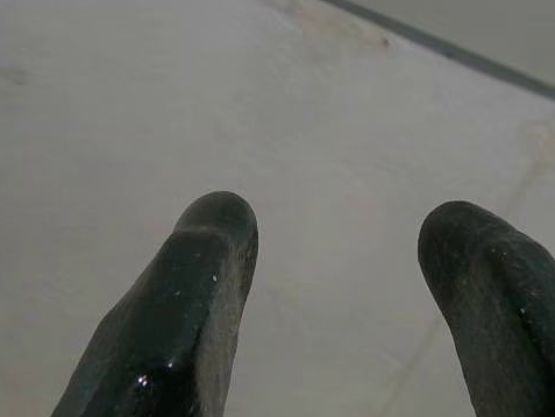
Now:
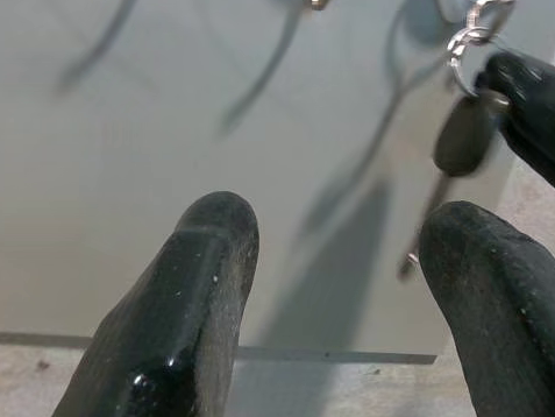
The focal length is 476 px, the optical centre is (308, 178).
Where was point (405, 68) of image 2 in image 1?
out of view
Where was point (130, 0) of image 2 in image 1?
out of view
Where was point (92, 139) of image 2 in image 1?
out of view
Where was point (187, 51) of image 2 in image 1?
out of view
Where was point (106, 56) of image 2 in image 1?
out of view
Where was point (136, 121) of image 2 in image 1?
out of view
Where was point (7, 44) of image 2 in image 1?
out of view
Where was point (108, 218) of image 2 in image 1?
out of view
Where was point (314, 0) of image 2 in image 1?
out of view
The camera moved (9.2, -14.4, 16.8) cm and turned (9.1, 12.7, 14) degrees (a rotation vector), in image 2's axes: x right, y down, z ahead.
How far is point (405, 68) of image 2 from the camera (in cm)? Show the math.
Same point in image 1: out of view, so can't triangulate
Depth by eye ≈ 21.0 cm
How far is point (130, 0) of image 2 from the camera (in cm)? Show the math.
Same point in image 1: out of view, so can't triangulate
Depth by eye ≈ 17.6 cm
